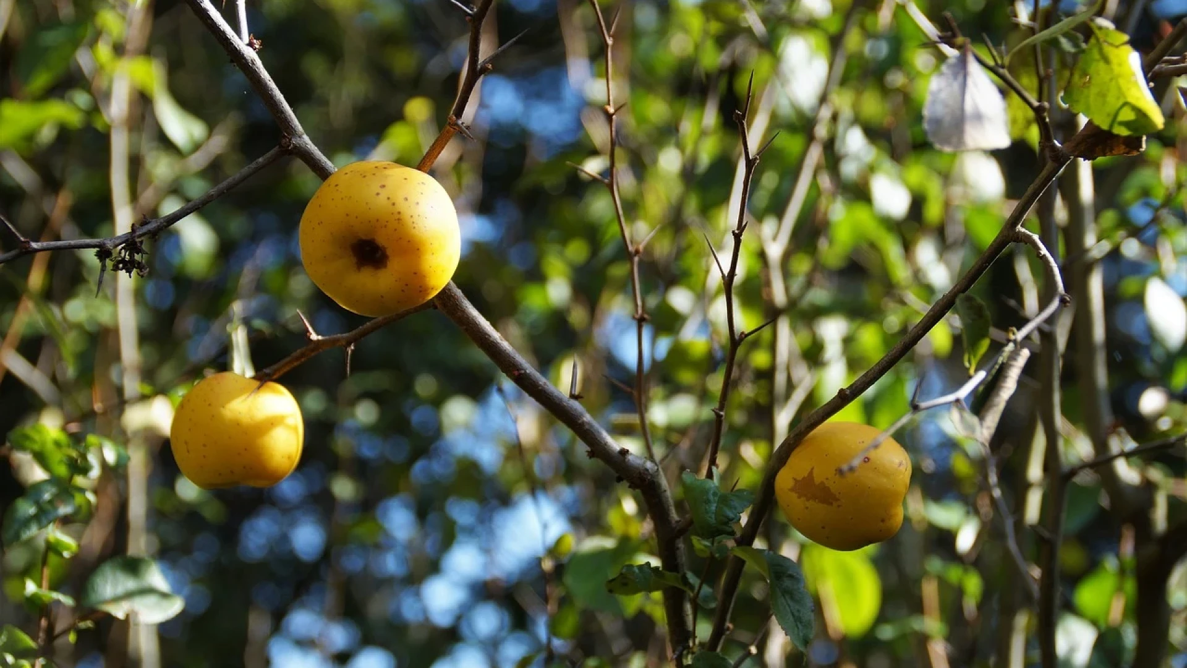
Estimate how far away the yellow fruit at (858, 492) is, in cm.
71.6
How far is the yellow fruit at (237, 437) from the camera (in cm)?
75.8
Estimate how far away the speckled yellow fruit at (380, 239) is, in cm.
69.9
